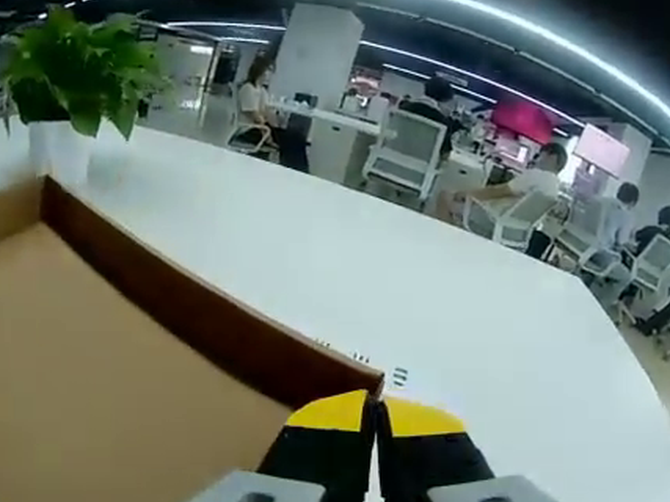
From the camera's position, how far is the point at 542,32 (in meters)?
2.35

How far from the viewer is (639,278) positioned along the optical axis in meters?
2.19

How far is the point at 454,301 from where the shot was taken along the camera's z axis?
470 mm

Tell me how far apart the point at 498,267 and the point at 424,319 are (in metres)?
0.34

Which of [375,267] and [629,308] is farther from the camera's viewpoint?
[629,308]

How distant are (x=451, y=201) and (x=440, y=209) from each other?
120mm

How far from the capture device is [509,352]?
0.38 m

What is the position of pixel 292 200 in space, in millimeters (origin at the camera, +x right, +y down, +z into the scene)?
(-91, -108, 697)

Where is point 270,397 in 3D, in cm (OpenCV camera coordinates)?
(-3.5, 7.7, 16.0)

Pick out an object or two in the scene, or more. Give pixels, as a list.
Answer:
- brown lid [69,399]
- potted plant [77,71]

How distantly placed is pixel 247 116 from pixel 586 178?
3.29m

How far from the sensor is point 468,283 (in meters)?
0.54

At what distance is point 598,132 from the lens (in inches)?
88.17

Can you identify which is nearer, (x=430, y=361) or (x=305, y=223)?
(x=430, y=361)

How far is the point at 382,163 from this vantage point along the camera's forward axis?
2.35 meters

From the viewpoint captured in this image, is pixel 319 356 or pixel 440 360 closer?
pixel 319 356

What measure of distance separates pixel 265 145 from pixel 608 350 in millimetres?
2745

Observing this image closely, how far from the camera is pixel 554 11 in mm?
1898
